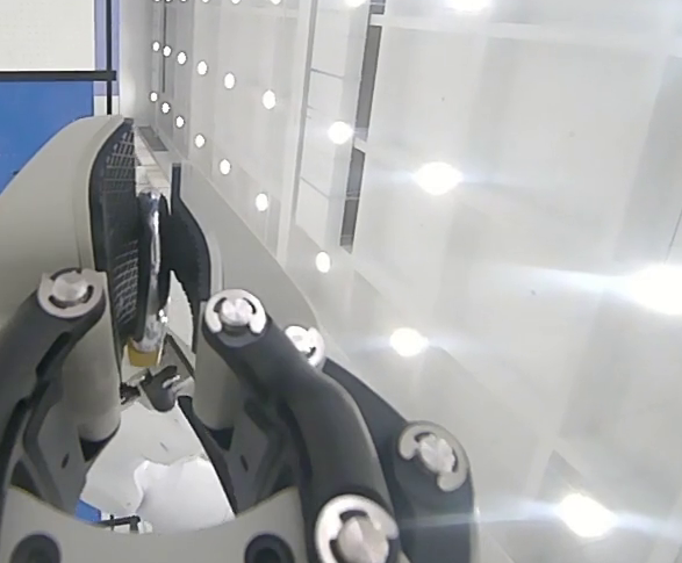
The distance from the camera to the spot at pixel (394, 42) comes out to 9.10 metres.
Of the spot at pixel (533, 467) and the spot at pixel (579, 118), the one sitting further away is the spot at pixel (533, 467).
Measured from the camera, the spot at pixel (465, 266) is 8.76 metres away.
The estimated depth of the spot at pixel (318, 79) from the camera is 10.73 metres.
